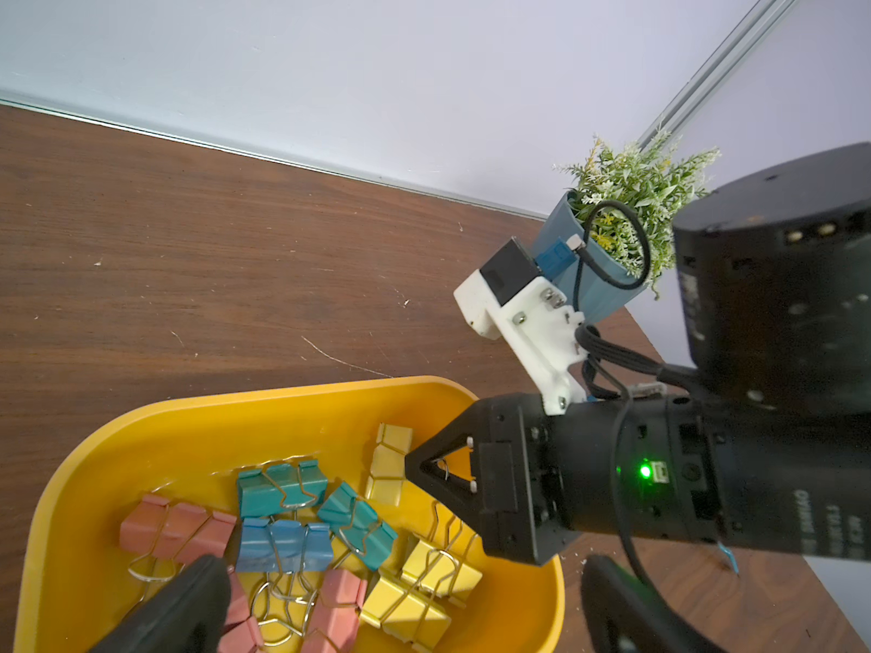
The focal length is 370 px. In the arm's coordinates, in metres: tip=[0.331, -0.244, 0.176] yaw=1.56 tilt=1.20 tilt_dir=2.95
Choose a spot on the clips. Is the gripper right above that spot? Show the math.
Clips: pixel (307, 542)
Going straight down, the gripper lands at: (281, 626)
Error right in the picture ≈ 0.006 m
Error up in the picture ≈ 0.038 m
Picture right, in the arm's axes = (cos(yaw), sin(yaw)) = (cos(1.56), sin(1.56)) = (0.011, 1.000)
Picture up, in the arm's axes = (-sin(yaw), cos(yaw)) = (-1.000, 0.011)
Move = error right × picture right + error up × picture up = 0.006 × (0.011, 1.000) + 0.038 × (-1.000, 0.011) = (-0.038, 0.006) m
Target = tip + move = (0.331, -0.244) + (-0.038, 0.006) = (0.293, -0.238) m
Length of the move = √((-0.038)² + 0.006²) = 0.038 m
Lined up (within 0.02 m)? 0.038 ≥ 0.02, so no
